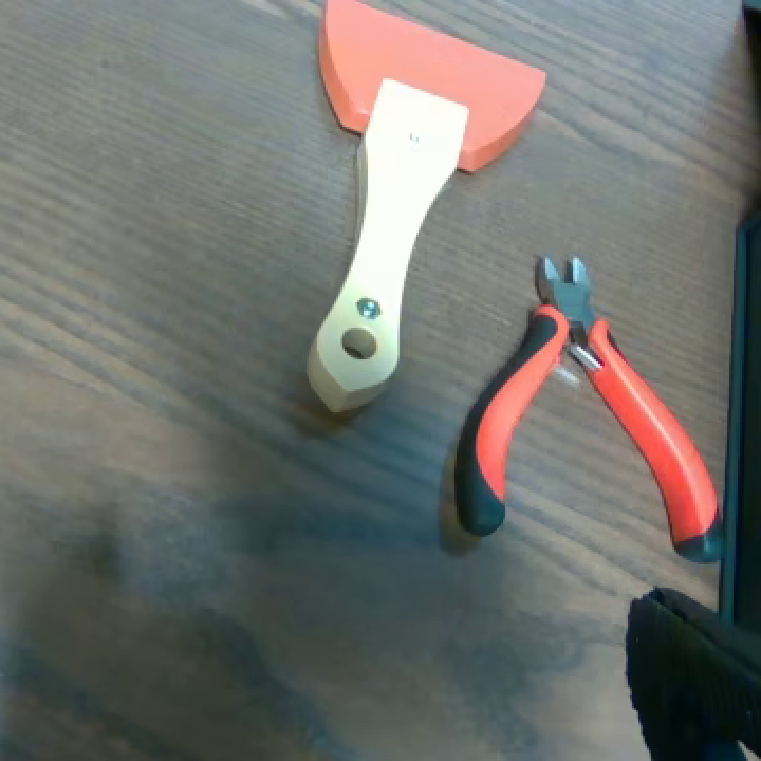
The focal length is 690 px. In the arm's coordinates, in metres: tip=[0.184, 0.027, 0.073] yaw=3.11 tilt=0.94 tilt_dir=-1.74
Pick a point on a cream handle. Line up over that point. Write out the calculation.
Cream handle: pixel (417, 123)
Going straight down, the gripper lands at: (230, 673)
Gap right in the image ≈ 0.053 m
Gap up in the image ≈ 0.179 m
Image right, in the arm's axes = (cos(yaw), sin(yaw)) = (cos(3.11), sin(3.11)) = (-1.000, 0.032)
Image up, in the arm's axes = (-sin(yaw), cos(yaw)) = (-0.032, -1.000)
Move = gap right * image right + gap up * image up = 0.053 * (-1.000, 0.032) + 0.179 * (-0.032, -1.000) = (-0.059, -0.177) m
Target = tip + move = (0.184, 0.027) + (-0.059, -0.177) = (0.125, -0.150) m
Length of the move = sqrt((-0.059)^2 + (-0.177)^2) = 0.187 m
Already lined up (within 0.02 m)? 0.187 >= 0.02, so no
